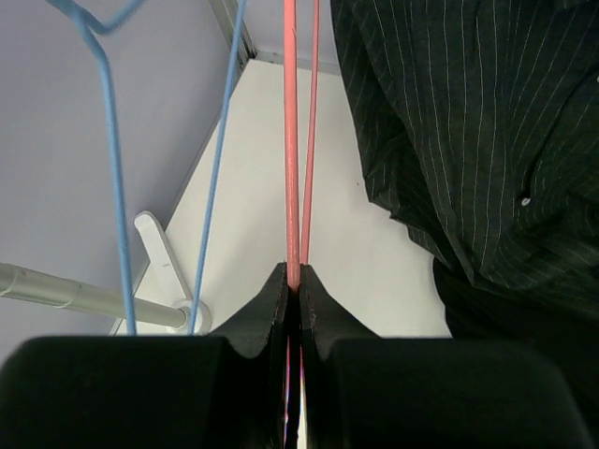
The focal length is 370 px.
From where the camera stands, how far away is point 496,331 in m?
0.42

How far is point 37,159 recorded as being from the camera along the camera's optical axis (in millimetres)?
388

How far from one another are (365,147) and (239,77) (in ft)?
1.28

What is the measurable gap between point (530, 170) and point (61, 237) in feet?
1.79

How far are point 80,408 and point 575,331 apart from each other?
49.3 cm

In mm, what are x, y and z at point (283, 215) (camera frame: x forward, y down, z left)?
(559, -19, 27)

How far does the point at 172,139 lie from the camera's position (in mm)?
585

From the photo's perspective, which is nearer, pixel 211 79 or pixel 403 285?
pixel 403 285

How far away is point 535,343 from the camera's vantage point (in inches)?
15.51

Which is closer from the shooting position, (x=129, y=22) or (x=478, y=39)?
(x=478, y=39)

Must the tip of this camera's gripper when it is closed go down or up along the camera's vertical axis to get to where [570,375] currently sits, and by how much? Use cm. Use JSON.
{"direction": "down", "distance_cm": 13.7}

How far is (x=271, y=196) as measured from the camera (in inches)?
22.51

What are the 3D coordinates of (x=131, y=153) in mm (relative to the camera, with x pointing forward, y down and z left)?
(514, -105, 240)

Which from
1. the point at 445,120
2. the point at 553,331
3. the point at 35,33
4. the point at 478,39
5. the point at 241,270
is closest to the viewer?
the point at 478,39

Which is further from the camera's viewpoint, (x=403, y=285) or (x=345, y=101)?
(x=345, y=101)

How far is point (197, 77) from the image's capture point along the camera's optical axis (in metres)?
0.58

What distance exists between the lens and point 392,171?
408mm

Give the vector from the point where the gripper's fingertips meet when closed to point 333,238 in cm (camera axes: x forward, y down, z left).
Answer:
(38.2, -0.5, -5.0)

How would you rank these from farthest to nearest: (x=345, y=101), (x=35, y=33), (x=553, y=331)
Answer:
(x=345, y=101) > (x=553, y=331) > (x=35, y=33)

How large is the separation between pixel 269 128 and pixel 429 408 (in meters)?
0.62

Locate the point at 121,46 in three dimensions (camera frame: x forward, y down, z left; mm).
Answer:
(433, -218, 215)

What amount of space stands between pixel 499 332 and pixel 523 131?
0.23 meters

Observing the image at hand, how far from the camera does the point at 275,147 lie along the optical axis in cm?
60.2

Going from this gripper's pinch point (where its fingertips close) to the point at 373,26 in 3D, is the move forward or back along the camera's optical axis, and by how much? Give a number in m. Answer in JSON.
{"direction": "forward", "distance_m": 0.118}

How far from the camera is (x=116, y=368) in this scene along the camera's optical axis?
3.2 cm

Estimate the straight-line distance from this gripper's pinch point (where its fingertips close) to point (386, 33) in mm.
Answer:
211

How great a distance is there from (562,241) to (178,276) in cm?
48.8
